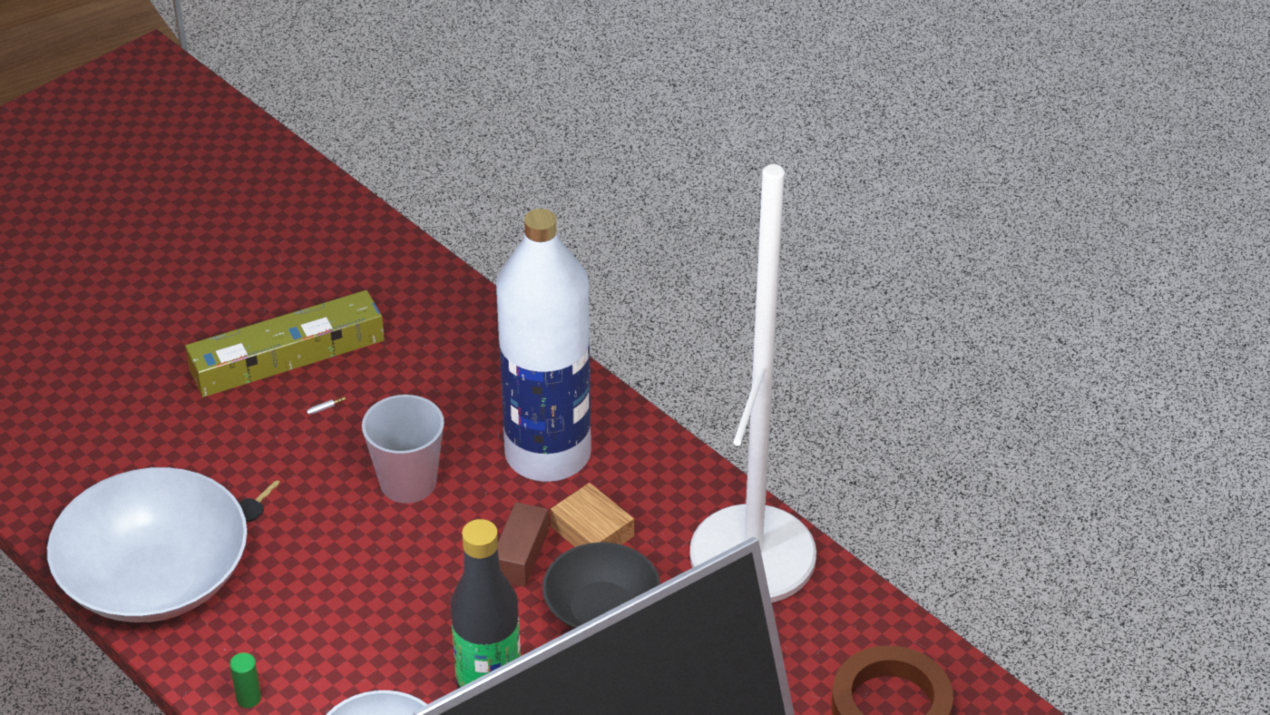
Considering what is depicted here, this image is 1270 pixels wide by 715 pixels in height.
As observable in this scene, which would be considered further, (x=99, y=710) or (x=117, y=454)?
(x=99, y=710)

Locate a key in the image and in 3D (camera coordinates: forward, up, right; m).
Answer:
(256, 505), at (2.441, -0.148, -0.377)

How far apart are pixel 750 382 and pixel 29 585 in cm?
104.9

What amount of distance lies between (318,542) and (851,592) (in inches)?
20.62

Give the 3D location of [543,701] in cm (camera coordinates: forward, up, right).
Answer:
(206.3, -29.0, -7.7)

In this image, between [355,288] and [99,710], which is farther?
[99,710]

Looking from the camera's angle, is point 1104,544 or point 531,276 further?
point 1104,544

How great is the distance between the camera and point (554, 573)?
2349 mm

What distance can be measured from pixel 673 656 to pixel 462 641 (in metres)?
0.195

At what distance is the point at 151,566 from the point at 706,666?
23.06 inches

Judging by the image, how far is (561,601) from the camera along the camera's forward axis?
2345mm

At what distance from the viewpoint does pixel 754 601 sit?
2154mm

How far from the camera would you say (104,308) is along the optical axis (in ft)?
8.698

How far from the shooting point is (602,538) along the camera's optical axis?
2381 mm

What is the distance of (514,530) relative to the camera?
93.61 inches

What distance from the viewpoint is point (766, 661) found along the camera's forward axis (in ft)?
7.162

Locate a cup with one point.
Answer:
(405,445)

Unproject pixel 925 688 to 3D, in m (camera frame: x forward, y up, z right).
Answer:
(2.274, -0.307, 0.270)

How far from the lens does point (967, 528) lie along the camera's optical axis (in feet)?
10.979
